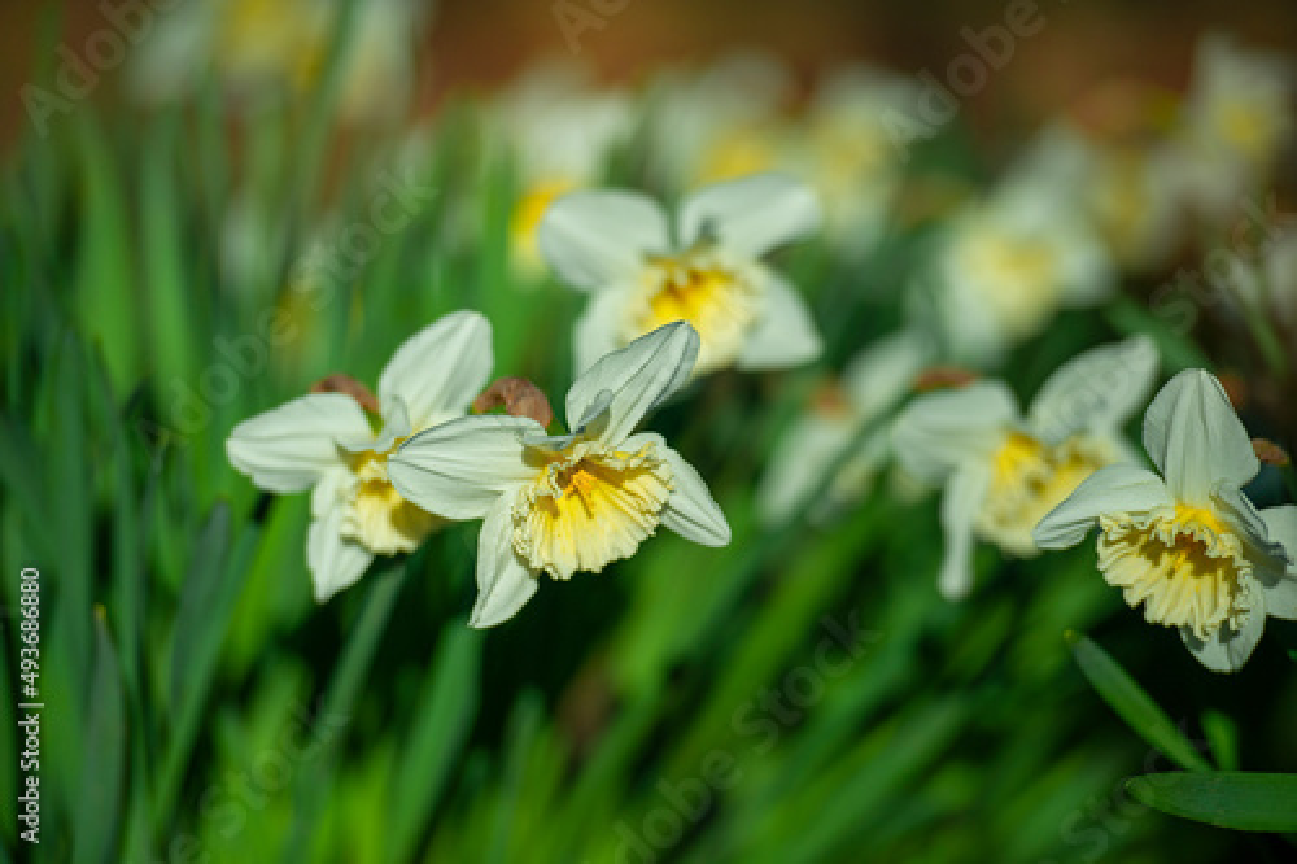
How long is the white petal at (463,465) in reality? In centimeters, please.
4
teleop here, will the white petal at (463,465) fit between the pads at 5 centimeters open?
yes
How far do you reckon the dried papery bud sheath at (517,400) is from the green leaf at (346,696)? In centimeters, please.
10
What distance separates the white daffodil at (566,478) from the white petal at (463,465)? In centimeters, please.
4
Can you estimate how long the flower center at (590,509) is? In centimeters, please.
5
